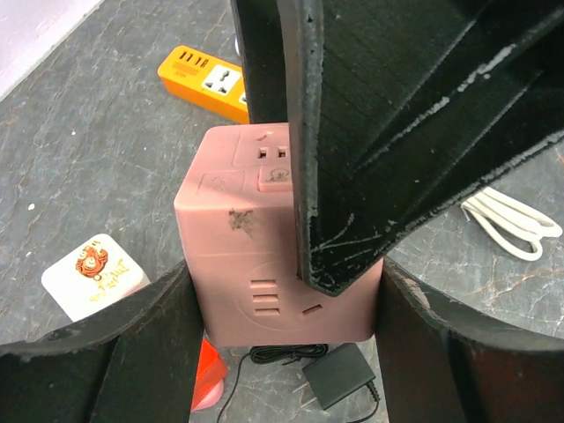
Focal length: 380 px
What depth does the camera see the surface at (248, 186) at? Answer: 10.5 cm
From this vantage point, how far off is the surface at (425, 190)? Answer: 8.2 cm
Can you see whether the surface at (528, 90) or the surface at (20, 247) is farther from the camera? Answer: the surface at (20, 247)
Checking: how far is the surface at (124, 163) from my camera right now? Answer: 43.0 cm
Give the depth of the surface at (319, 98) relative to the camera. Answer: 6.9 cm
